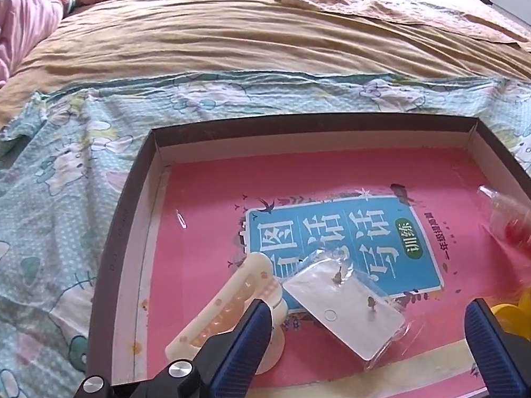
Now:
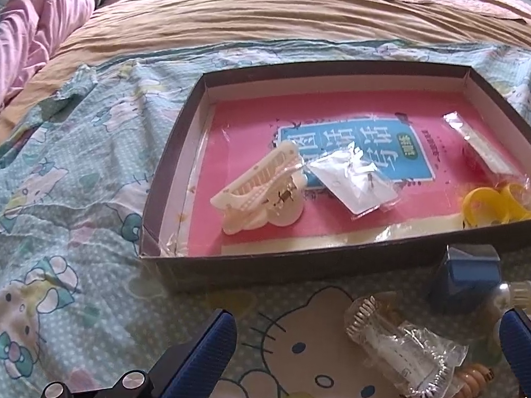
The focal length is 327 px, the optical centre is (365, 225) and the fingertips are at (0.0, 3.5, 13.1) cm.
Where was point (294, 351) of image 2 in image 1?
out of view
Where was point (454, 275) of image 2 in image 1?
out of view
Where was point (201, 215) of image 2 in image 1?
[158, 346]
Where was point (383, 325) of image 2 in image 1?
out of view
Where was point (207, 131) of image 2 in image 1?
[159, 210]
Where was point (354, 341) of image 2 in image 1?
out of view
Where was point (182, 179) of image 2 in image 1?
[130, 290]
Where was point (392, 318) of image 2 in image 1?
out of view
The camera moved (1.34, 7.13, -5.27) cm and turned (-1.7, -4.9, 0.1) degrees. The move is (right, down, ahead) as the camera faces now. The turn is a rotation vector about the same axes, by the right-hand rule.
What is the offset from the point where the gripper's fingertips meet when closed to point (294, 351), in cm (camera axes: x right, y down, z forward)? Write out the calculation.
In image 1: out of view, so can't triangulate
Depth: about 16.4 cm
Right of the camera: about -3.8 cm
Down from the camera: about 6.8 cm
From the fingertips = (right, down, depth) - fingertips = (-3.8, 6.8, 16.4) - (0.0, 3.5, 13.1) = (-3.8, 3.3, 3.3) cm
Is that point where the fingertips would close? no
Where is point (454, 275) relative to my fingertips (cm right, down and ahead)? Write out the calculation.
In image 1: out of view, so can't triangulate
Depth: about 16.4 cm
Right of the camera: about 4.6 cm
Down from the camera: about 2.6 cm
From the fingertips = (right, down, depth) - fingertips = (4.6, 2.6, 16.4) - (0.0, 3.5, 13.1) = (4.6, -0.9, 3.3) cm
Is that point where the fingertips would close? no
